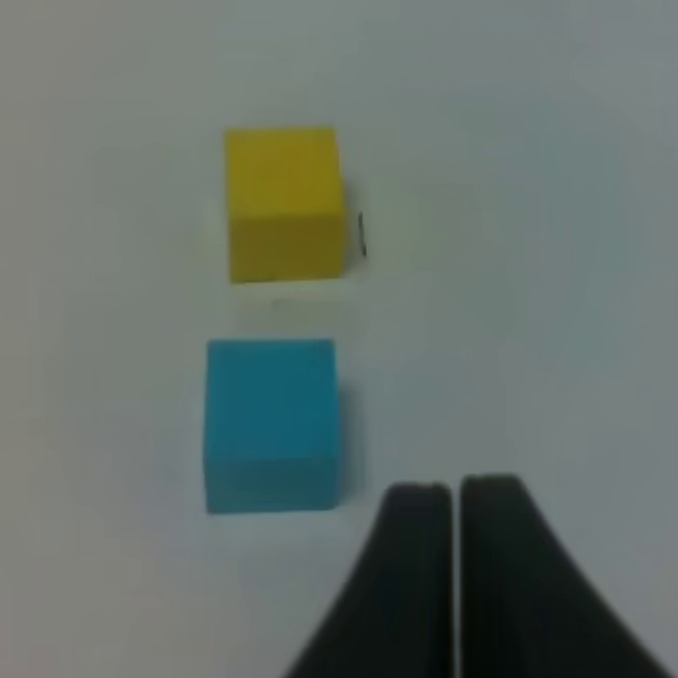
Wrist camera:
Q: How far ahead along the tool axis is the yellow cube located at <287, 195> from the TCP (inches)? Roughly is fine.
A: approx. 11in
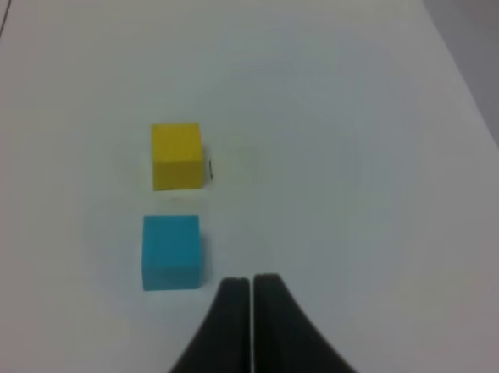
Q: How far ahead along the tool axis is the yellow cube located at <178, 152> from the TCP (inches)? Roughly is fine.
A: approx. 11in
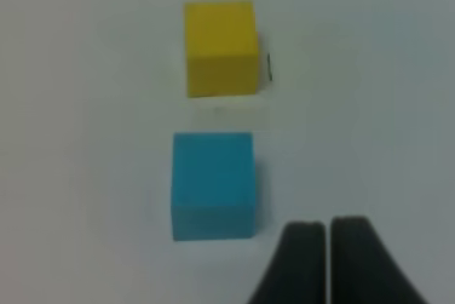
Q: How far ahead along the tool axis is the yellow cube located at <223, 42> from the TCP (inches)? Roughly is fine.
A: approx. 11in
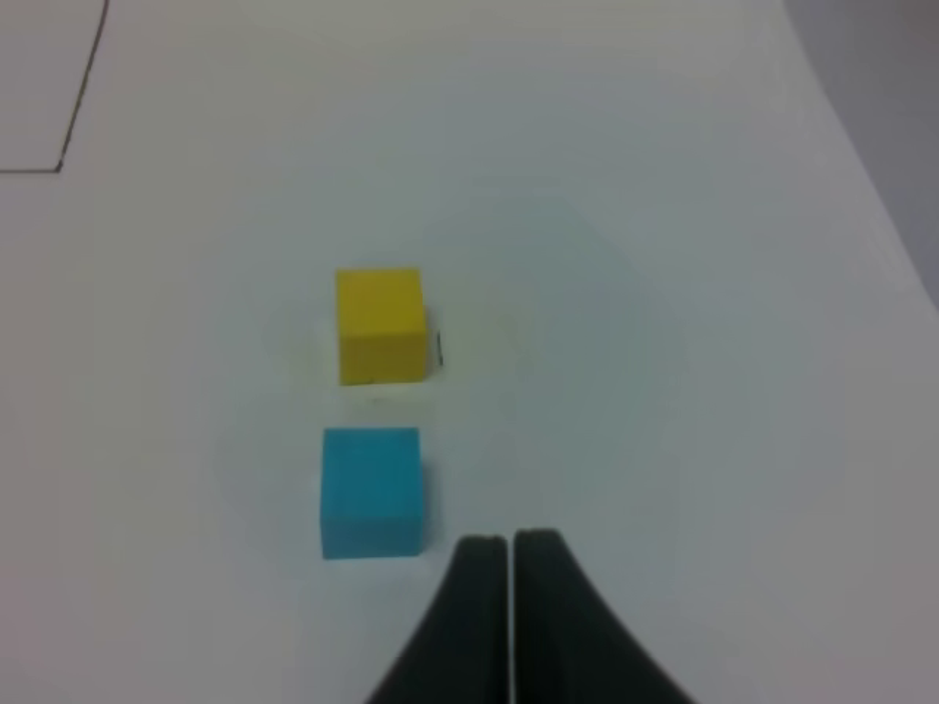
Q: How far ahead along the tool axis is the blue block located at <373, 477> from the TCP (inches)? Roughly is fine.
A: approx. 8in
